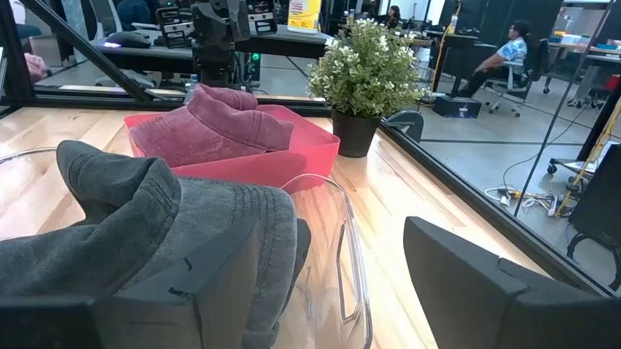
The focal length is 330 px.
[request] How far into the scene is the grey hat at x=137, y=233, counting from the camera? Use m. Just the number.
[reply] 0.171
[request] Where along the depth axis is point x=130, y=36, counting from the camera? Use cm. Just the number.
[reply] 101.2
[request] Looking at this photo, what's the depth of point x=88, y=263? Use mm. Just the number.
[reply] 154
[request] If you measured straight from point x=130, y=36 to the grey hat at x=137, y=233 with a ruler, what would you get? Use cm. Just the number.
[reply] 107.6
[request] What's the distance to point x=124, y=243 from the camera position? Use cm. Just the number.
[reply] 16.5
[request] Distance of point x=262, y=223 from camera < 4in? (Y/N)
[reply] N
